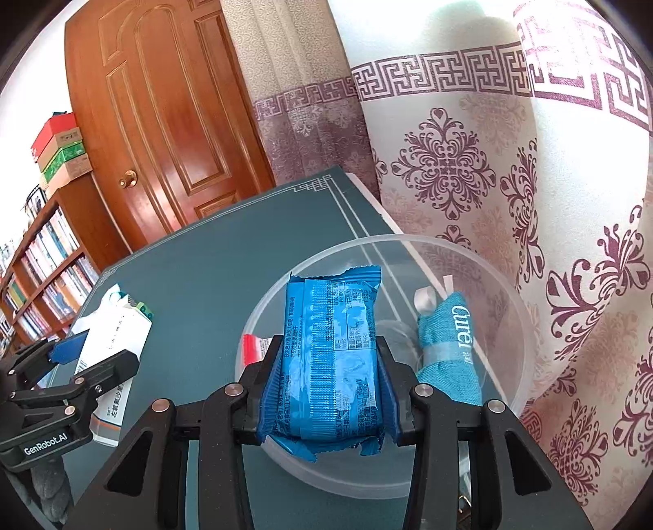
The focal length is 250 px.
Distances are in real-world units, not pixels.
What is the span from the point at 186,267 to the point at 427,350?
405 mm

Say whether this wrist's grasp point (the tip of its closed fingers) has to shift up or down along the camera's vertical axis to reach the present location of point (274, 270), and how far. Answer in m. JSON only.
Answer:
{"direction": "up", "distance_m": 0.045}

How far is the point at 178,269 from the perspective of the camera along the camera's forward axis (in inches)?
15.73

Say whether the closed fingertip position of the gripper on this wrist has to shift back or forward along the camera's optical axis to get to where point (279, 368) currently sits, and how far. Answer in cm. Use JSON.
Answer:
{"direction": "back", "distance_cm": 3.0}

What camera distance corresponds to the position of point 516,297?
0.151 m

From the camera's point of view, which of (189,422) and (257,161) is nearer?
(189,422)

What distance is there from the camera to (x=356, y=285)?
0.419 feet

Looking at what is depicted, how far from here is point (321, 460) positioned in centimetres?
12.9

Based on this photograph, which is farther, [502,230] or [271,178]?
[271,178]

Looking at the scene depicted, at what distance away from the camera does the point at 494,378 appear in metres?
0.144

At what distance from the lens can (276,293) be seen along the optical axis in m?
0.230

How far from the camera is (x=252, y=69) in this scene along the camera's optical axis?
1.210 feet

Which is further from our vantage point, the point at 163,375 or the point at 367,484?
the point at 163,375

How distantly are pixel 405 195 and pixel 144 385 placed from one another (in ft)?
1.350

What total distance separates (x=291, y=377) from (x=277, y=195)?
48.2cm

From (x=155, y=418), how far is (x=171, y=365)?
8.95 inches

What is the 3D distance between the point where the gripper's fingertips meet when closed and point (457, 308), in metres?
0.089

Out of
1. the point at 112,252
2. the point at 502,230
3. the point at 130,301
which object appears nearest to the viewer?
the point at 502,230

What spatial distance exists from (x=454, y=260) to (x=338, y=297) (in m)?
0.146

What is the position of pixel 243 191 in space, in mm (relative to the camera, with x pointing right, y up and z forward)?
(-321, 325, 881)

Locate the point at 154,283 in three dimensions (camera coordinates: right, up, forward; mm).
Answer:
(-324, -14, 390)

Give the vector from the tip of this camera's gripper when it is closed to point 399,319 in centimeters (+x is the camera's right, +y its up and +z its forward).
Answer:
(6.2, -0.1, 8.2)

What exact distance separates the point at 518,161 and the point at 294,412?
0.825 feet

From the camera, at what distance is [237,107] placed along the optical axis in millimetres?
694

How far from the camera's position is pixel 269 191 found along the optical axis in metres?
0.547

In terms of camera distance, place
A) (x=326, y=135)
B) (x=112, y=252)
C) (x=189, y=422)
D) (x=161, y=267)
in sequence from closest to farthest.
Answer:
(x=189, y=422) → (x=161, y=267) → (x=326, y=135) → (x=112, y=252)

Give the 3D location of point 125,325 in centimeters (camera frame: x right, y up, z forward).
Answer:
(-29.0, -7.0, 26.9)
